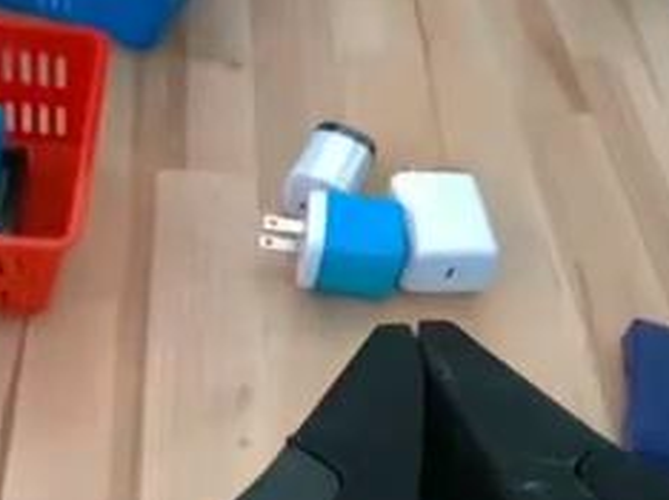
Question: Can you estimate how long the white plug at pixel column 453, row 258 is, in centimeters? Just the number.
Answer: 5.1

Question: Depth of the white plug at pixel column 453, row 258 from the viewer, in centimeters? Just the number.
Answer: 36.4

